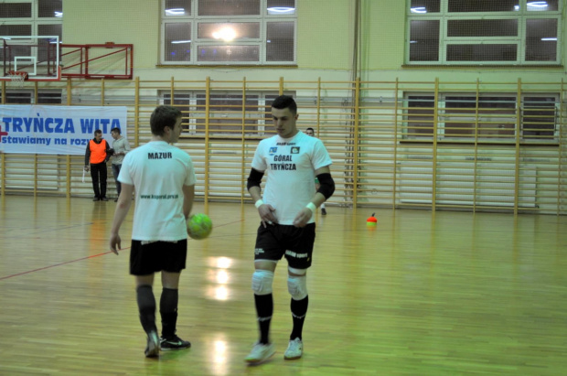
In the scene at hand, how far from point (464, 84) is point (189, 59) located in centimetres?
671

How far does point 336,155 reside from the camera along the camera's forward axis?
50.2 feet

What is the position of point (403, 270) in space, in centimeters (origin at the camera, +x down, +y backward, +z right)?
(88, -685, 129)

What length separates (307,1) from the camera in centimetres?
1530

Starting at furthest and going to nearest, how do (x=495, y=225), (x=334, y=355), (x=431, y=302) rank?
(x=495, y=225), (x=431, y=302), (x=334, y=355)

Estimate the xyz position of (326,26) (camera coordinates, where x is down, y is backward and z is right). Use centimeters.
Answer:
(-387, -1526, 102)

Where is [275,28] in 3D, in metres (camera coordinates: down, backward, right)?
(-3.90, -15.62, -0.19)

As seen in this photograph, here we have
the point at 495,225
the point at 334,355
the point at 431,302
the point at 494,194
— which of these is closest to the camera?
the point at 334,355

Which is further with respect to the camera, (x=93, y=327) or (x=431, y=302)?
(x=431, y=302)

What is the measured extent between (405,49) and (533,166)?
158 inches

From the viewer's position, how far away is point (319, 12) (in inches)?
601

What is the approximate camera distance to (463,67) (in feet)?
48.8

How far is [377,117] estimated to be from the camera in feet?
49.8

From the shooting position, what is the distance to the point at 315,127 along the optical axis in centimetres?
1527

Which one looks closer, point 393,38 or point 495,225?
point 495,225

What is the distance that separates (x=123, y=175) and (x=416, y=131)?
12.5 m

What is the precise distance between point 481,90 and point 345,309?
1088cm

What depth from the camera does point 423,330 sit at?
173 inches

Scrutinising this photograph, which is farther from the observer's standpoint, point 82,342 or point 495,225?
point 495,225

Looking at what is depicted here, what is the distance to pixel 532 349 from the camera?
13.0 feet

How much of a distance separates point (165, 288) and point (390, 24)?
12446mm

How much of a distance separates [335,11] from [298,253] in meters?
12.4

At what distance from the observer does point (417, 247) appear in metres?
8.65
